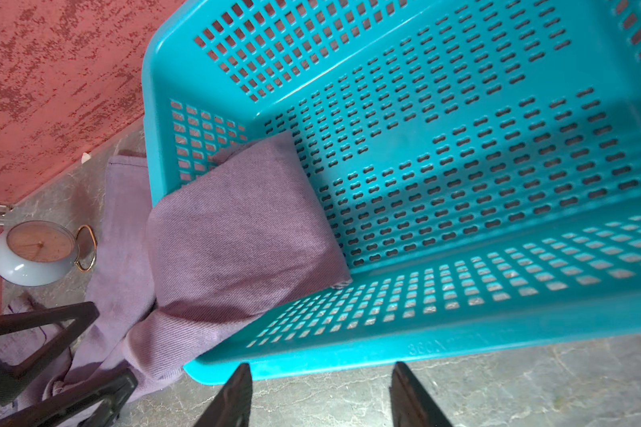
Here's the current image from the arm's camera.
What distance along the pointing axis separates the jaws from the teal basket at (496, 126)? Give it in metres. 0.15m
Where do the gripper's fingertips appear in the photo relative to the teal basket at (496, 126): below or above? below
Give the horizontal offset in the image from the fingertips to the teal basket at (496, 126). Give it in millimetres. 137mm right
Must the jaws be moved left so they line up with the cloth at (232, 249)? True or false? true
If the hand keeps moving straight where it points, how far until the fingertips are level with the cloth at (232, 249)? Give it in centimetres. 11cm
